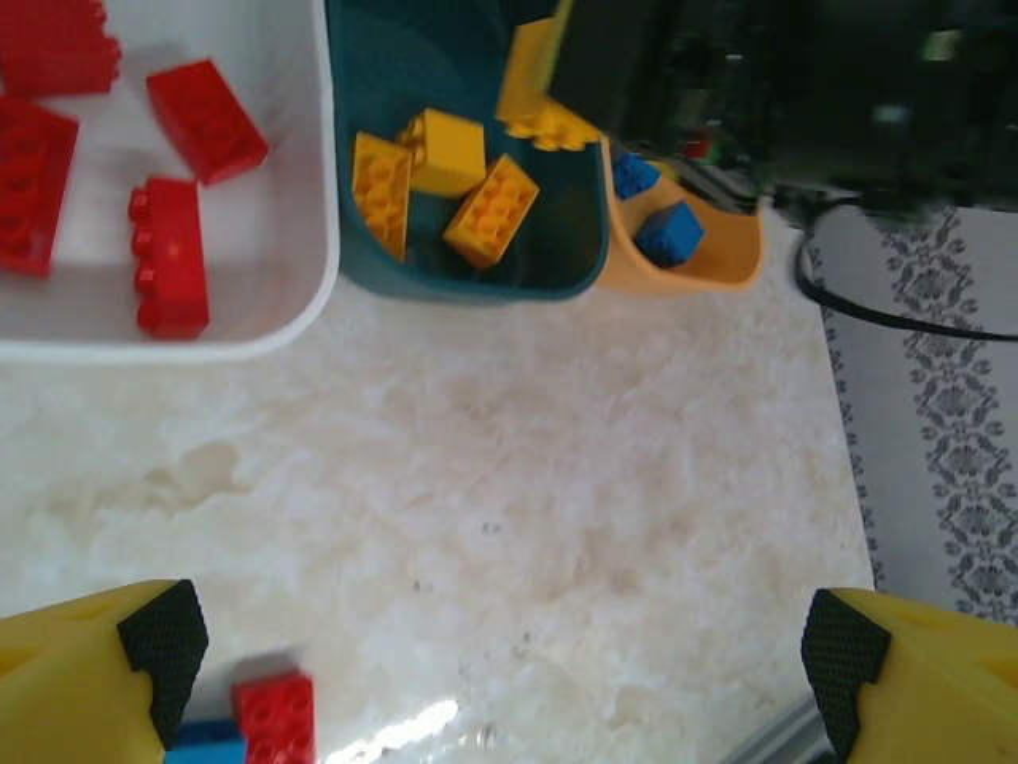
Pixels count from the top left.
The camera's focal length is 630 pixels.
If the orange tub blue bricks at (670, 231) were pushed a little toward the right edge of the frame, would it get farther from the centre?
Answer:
Yes.
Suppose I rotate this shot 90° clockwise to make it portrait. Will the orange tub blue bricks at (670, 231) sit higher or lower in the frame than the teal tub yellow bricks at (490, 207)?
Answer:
Lower.
